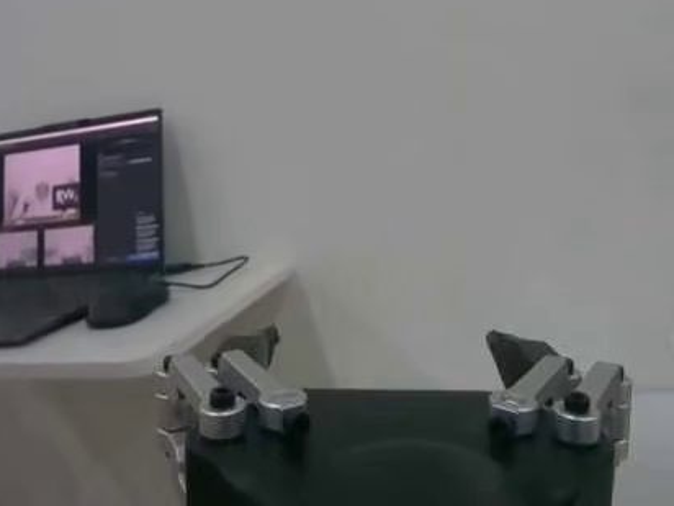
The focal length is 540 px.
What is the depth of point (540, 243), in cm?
71.6
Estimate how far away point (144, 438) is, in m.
0.92
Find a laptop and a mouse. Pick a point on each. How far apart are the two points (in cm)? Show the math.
Laptop: at (72, 248), depth ≈ 84.1 cm
Mouse: at (120, 308), depth ≈ 59.1 cm
Difference in the image plane ≈ 19.5 cm
Depth difference = 84.1 - 59.1 = 25.0 cm
Distance = sqrt(difference in the image plane^2 + depth difference^2) = sqrt(19.5^2 + 25.0^2) = 31.7 cm
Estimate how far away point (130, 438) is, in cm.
92.4
